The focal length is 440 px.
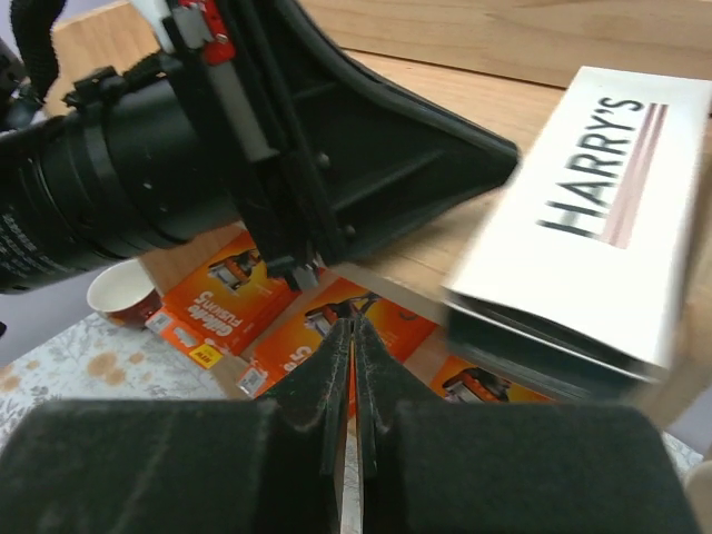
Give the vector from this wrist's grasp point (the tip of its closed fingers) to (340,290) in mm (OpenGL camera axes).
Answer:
(-14, 1, -280)

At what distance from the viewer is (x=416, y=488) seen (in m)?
0.030

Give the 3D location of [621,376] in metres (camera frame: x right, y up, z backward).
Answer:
(0.070, -0.028, -0.114)

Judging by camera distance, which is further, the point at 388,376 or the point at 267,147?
the point at 267,147

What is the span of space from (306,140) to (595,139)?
0.363 feet

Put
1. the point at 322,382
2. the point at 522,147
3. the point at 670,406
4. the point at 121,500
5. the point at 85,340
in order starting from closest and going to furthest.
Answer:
the point at 121,500 < the point at 322,382 < the point at 670,406 < the point at 522,147 < the point at 85,340

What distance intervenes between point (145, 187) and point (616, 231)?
0.488ft

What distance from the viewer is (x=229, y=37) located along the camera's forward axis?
0.113m

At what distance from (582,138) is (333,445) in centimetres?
16.2

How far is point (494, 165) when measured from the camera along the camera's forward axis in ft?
0.554

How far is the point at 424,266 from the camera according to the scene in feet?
0.587

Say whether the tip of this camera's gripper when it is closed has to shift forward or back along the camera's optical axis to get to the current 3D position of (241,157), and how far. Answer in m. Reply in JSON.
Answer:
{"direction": "back", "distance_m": 0.020}

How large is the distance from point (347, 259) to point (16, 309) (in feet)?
2.543

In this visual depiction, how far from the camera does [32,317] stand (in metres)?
0.728

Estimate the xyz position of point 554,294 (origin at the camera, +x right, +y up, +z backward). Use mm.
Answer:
(55, -6, -121)

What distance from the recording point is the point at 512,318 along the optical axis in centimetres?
12.4

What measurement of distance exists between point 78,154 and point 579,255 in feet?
0.519

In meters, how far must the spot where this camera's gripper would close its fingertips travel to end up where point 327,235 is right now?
0.034

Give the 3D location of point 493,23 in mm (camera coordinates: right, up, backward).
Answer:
(85, 153, -267)

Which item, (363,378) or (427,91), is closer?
(363,378)

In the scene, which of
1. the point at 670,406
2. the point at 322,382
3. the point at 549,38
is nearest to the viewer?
the point at 322,382

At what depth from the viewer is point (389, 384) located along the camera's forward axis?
8.8 centimetres

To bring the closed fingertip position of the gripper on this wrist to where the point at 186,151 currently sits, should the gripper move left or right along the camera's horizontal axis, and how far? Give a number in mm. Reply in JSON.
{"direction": "left", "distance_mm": 52}

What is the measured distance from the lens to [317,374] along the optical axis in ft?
0.307

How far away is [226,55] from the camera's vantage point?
0.115 m

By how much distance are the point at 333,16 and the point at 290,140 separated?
0.250 metres

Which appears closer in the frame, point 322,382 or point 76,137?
point 322,382
